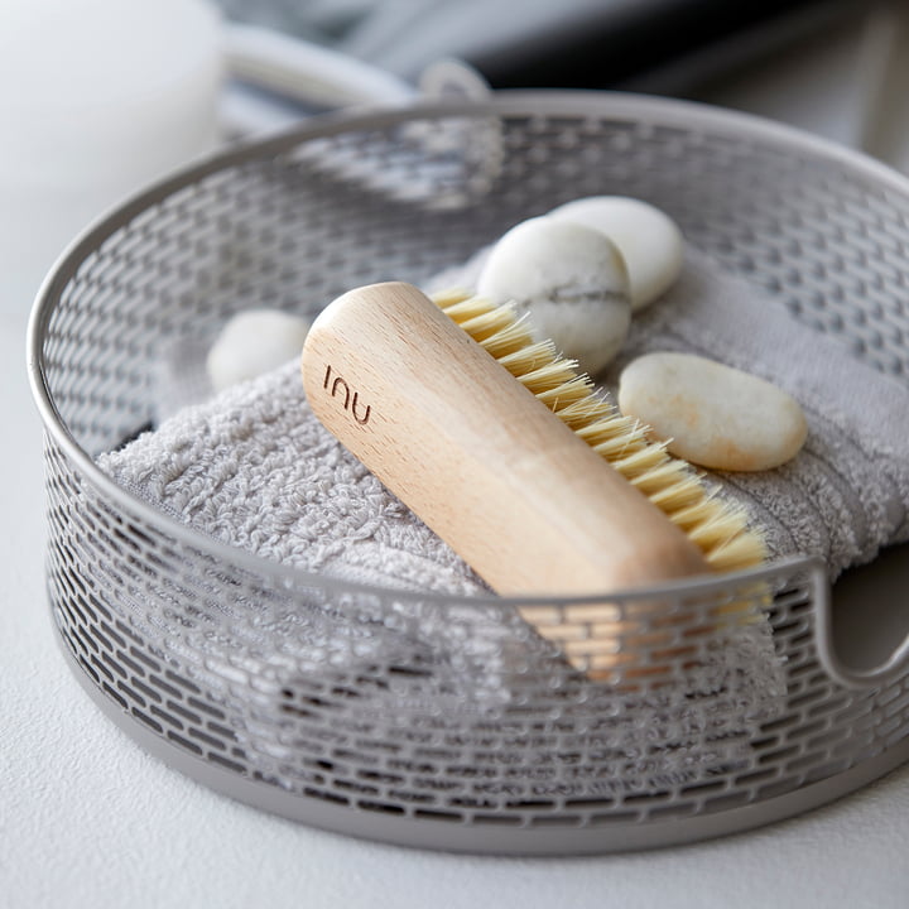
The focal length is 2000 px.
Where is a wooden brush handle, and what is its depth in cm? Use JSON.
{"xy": [480, 453], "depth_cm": 43.1}
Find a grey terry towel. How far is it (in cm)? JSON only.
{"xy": [376, 540], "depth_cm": 46.2}
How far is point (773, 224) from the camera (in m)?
0.649
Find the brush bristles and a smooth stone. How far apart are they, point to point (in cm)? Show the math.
Brush bristles: at (610, 432), depth ≈ 45.5 cm
Smooth stone: at (712, 413), depth ≈ 48.2 cm
Gap in the image plane ≈ 2.7 cm
Depth gap = 48.2 − 45.5 = 2.7 cm
Total distance = √(gap in the image plane² + depth gap²) = √(2.7² + 2.7²) = 3.8 cm
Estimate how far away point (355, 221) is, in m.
0.654
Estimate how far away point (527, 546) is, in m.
0.421
